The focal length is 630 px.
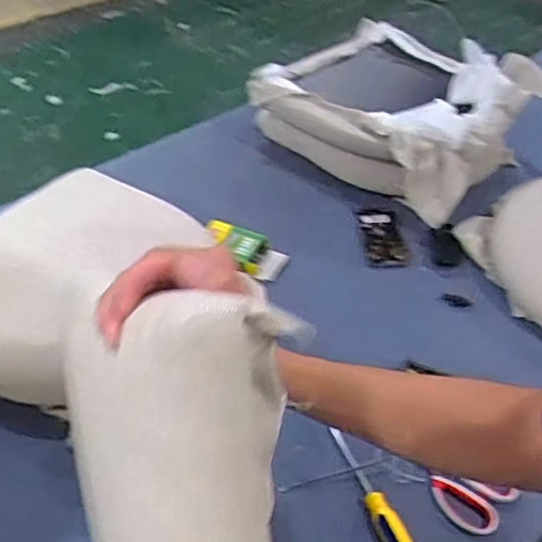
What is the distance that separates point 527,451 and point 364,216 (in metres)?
0.776

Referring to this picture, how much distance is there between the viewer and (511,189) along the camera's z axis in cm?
126.0

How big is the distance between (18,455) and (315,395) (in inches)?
20.92

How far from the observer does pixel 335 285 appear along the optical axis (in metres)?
1.079

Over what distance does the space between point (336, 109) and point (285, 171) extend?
0.569ft

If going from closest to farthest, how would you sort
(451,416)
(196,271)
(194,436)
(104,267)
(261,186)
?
(194,436)
(196,271)
(451,416)
(104,267)
(261,186)

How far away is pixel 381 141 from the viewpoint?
1.142 m

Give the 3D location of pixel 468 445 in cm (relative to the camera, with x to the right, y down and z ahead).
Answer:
(14.5, 12.7, 45.9)

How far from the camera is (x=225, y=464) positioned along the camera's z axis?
0.329m

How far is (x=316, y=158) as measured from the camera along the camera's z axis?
4.235 ft

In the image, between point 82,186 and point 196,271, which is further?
point 82,186

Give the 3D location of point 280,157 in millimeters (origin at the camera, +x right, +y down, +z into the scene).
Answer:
(19, -237, 1324)

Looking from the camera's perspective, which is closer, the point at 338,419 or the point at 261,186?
the point at 338,419

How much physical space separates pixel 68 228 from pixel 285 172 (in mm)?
467

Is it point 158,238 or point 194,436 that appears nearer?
point 194,436

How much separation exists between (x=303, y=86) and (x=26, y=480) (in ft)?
2.999

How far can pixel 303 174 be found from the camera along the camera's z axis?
129.6 centimetres

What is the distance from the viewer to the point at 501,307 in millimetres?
1053

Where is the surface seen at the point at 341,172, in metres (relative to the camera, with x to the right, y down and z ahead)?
(0.142, -0.197, 1.267)

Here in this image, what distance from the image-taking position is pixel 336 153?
124.1 centimetres

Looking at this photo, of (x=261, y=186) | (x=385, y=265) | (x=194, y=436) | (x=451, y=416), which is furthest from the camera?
(x=261, y=186)

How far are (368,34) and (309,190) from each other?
0.389 metres

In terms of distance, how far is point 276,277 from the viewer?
3.570 ft
